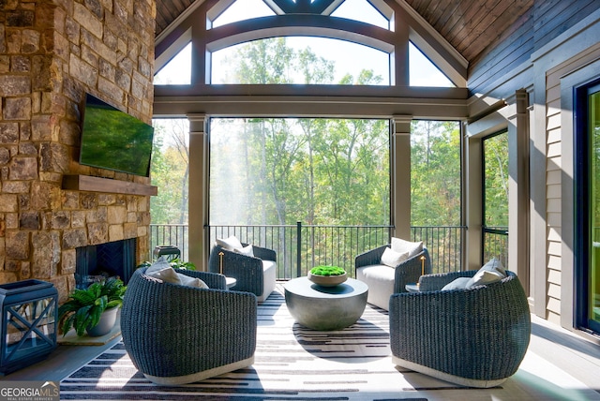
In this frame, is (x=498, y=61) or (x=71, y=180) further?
(x=498, y=61)

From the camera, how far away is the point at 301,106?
468 centimetres

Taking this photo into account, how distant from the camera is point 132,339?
1.82 meters

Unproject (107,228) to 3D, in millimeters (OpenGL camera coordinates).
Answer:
(-1888, -271, -3021)

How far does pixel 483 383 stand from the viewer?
1.83 meters

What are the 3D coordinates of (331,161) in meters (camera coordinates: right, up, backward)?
(0.63, 0.78, -6.15)

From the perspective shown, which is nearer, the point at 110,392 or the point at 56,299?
the point at 110,392

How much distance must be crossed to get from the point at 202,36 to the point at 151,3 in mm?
975

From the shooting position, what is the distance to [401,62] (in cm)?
474

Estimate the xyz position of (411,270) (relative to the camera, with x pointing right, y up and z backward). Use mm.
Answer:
(1172, -737, -3252)

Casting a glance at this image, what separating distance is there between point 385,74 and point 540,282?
3.50 metres

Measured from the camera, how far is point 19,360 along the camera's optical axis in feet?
6.57

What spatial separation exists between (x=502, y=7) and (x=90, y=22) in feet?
14.7

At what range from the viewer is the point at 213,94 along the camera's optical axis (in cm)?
468

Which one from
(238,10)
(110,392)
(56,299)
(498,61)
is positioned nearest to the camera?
(110,392)

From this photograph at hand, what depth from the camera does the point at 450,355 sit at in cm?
186

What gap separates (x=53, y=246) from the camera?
2.40 m

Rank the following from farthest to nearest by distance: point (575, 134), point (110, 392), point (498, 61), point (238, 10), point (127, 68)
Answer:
point (238, 10) > point (498, 61) > point (127, 68) > point (575, 134) > point (110, 392)

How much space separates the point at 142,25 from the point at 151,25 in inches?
8.3

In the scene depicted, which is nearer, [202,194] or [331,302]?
[331,302]

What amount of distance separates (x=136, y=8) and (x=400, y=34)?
3.65 meters

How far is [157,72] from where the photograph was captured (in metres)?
4.75

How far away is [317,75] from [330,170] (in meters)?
1.87
